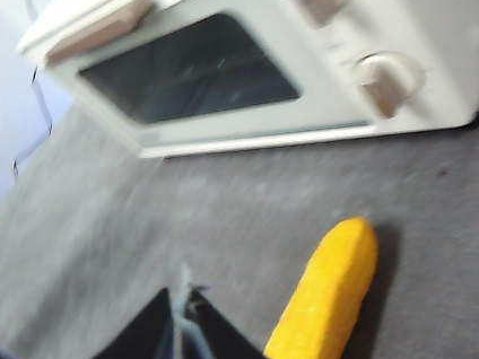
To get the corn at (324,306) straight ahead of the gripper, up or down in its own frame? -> down
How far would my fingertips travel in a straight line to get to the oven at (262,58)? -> 23.5 centimeters
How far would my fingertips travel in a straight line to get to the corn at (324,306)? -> 18.4 centimeters
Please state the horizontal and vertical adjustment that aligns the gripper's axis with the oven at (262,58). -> right: 5.4 centimeters, up: 4.0 centimeters
